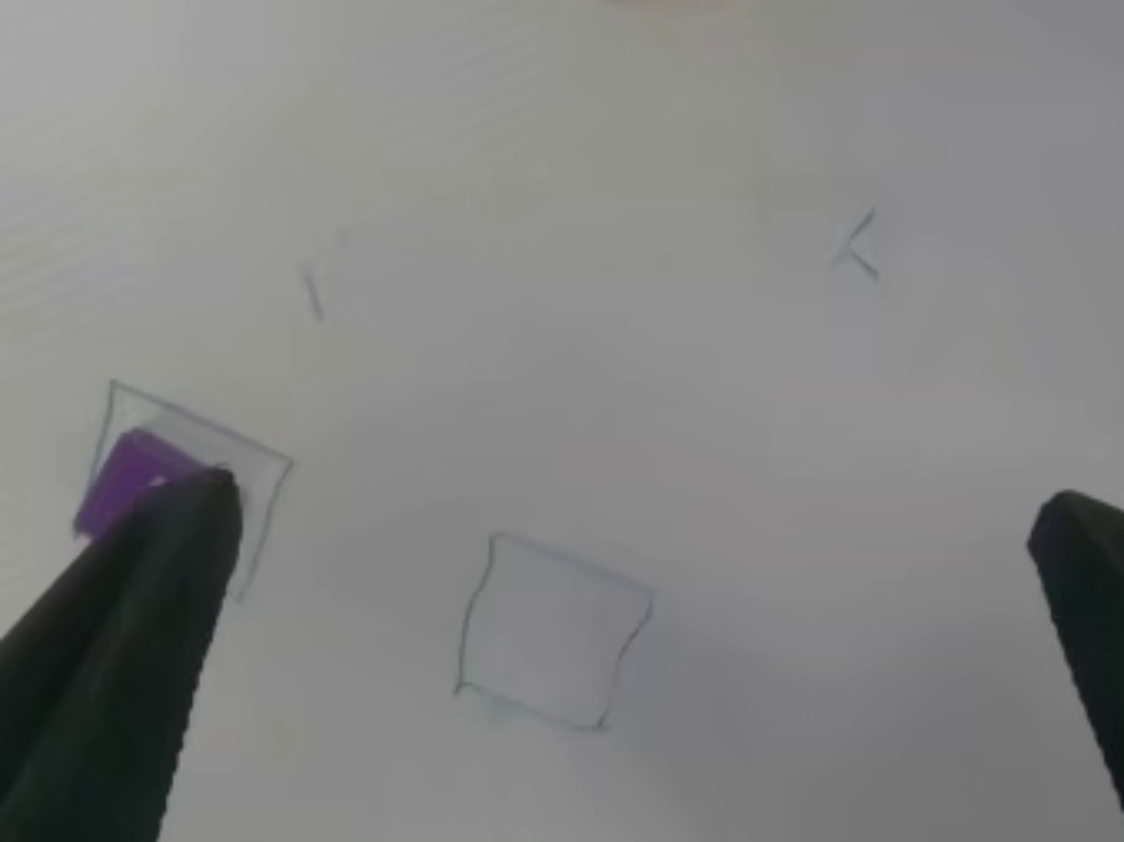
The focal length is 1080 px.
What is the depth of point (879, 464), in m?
0.309
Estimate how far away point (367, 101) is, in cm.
27.5
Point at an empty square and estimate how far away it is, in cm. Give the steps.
Pixel: (557, 633)
Edges: (470, 606), (621, 659)
Size in pixels = √((621 - 470)² + (659 - 606)²) = 160 px
Actual size ≈ 4.7 cm
Distance from the camera = focal length · actual size / size in pixels = 1080 · 4.7 / 160 = 31.7 cm
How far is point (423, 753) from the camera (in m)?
0.323
